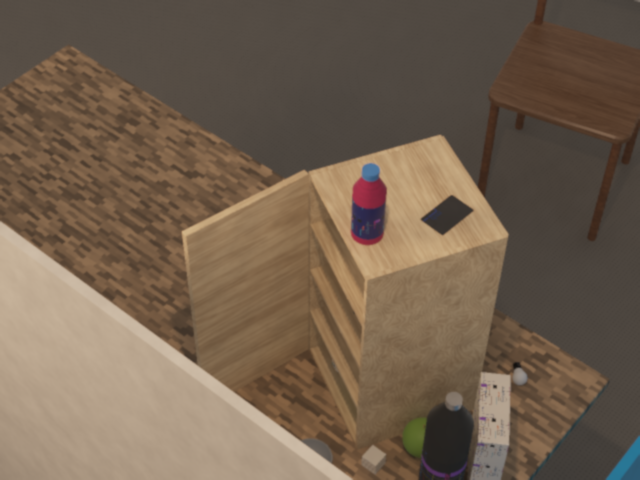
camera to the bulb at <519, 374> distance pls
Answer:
~8.3 feet.
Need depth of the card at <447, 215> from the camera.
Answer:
~7.0 feet.
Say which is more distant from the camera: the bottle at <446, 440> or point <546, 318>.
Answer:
Point <546, 318>.
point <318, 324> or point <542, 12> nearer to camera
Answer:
Point <318, 324>.
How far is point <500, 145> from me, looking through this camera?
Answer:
~13.5 feet.
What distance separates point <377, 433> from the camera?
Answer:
~8.0 feet.
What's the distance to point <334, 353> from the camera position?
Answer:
~8.0 feet.
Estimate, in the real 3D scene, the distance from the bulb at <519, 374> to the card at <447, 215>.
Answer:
~1.8 feet.
